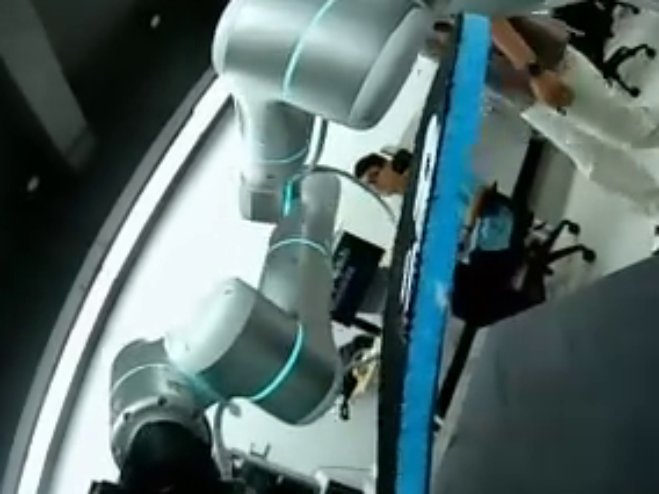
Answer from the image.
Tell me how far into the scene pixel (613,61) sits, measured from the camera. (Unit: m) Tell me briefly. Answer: Around 2.82m.
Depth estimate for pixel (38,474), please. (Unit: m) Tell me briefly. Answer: Looks like 2.54m.
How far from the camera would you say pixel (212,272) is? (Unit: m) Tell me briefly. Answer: Roughly 3.32m from the viewpoint.
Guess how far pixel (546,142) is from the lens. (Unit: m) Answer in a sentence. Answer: It's about 3.96m away.
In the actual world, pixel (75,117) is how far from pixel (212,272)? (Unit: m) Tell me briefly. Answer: Somewhere around 1.43m.
